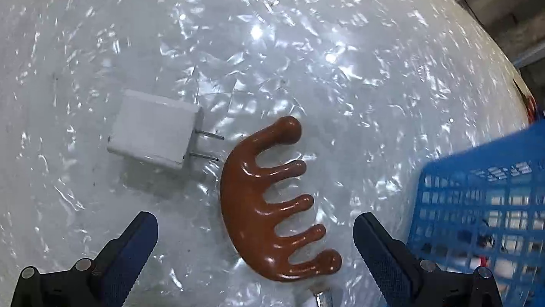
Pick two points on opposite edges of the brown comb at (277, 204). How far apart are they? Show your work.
True span ≈ 5.5 cm
Endpoints: (223, 221), (310, 194)
Span in the image = √((310 − 223)² + (221 − 194)²) = 91 px
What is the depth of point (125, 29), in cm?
14.6
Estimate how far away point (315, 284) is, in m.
0.141
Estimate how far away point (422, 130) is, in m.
0.170
